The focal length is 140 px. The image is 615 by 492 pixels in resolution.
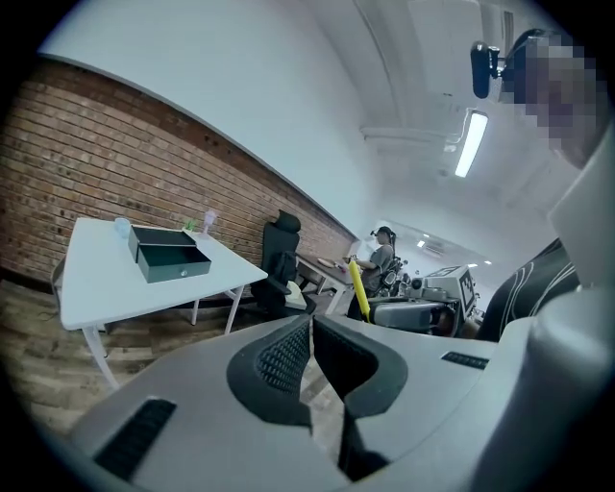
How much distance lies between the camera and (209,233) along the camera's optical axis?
1.009 meters

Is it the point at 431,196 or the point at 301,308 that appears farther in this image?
the point at 431,196

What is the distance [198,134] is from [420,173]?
355.4cm

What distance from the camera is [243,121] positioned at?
0.747 metres

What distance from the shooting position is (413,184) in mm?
2744

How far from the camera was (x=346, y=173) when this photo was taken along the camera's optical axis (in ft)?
6.028

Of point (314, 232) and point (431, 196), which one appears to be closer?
point (314, 232)

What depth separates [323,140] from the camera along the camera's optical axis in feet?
4.329

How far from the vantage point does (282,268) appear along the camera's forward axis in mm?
1276

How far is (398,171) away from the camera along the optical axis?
2680 millimetres

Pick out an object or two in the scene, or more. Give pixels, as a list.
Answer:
- box [168,257]

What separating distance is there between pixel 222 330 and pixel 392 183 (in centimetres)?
409.9

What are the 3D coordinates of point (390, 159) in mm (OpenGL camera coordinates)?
(1658, 1725, -2434)

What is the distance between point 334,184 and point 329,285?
6.935 ft

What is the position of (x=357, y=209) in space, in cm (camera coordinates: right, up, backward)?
(90.5, 66.6, -250.9)

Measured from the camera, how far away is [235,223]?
1151mm

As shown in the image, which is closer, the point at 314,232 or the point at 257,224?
the point at 257,224

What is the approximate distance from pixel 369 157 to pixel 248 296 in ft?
9.099
